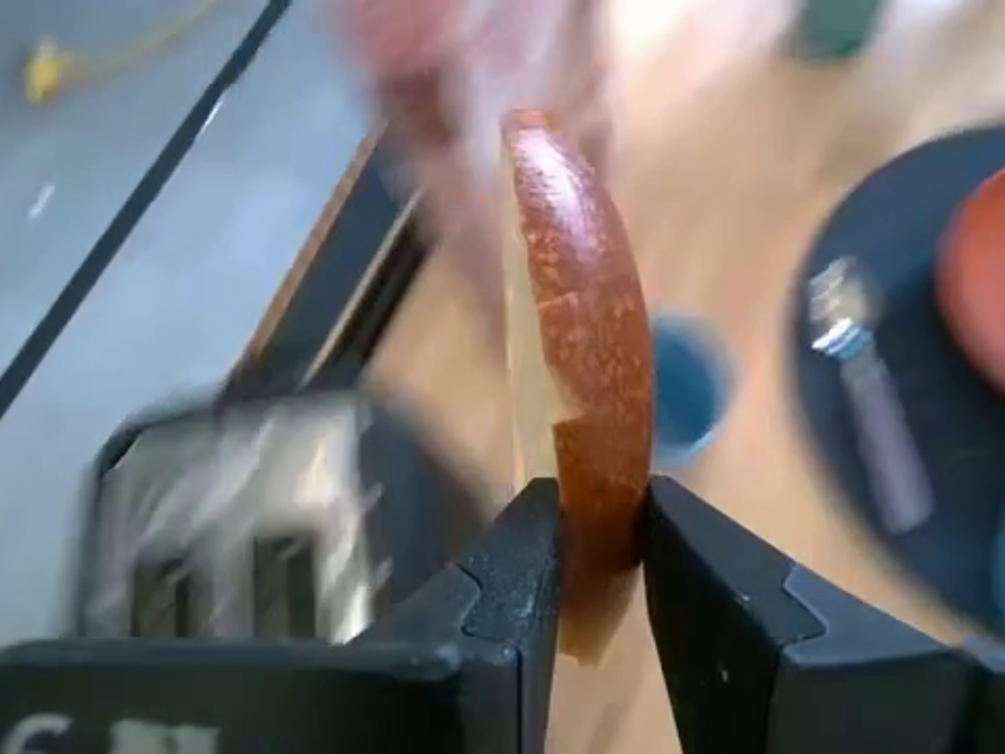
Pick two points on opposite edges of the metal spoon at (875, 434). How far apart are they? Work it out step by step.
Actual size: about 17.3 cm
Edges: (829, 264), (902, 531)
Size in the image = sqrt((902 - 829)^2 + (531 - 264)^2) = 277 px
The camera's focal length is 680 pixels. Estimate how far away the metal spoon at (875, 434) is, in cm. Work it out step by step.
Distance from the camera = focal length * actual size / size in the image = 680 * 17.3 / 277 = 42.5 cm
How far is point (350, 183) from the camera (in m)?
0.511
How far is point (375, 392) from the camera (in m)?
0.258
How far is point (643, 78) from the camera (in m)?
0.527
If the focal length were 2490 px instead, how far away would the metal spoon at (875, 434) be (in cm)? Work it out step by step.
Distance from the camera = focal length * actual size / size in the image = 2490 * 17.3 / 277 = 155.5 cm
